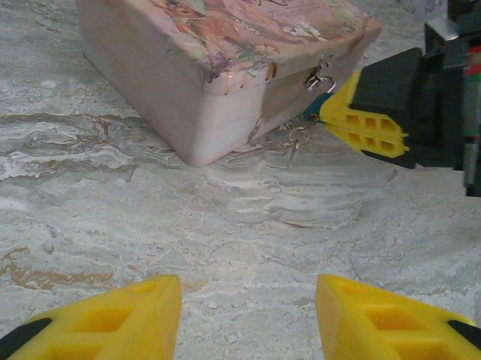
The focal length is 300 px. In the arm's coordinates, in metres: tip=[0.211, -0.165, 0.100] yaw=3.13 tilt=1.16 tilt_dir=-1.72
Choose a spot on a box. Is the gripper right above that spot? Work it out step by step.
Box: at (214, 71)
Where the gripper would land: (201, 345)
Offset right in the image ≈ -0.018 m (as if seen from straight overhead; perspective puts the point's pixel right of the landing spot)
Offset up in the image ≈ 0.121 m
Image right, in the arm's axes = (cos(yaw), sin(yaw)) = (cos(3.13), sin(3.13)) = (-1.000, 0.012)
Image up, in the arm's axes = (-sin(yaw), cos(yaw)) = (-0.012, -1.000)
Move = offset right × image right + offset up × image up = -0.018 × (-1.000, 0.012) + 0.121 × (-0.012, -1.000) = (0.017, -0.121) m
Target = tip + move = (0.211, -0.165) + (0.017, -0.121) = (0.228, -0.286) m
Distance to move = √(0.017² + (-0.121)²) = 0.122 m
Lined up (within 0.02 m)? 0.122 ≥ 0.02, so no
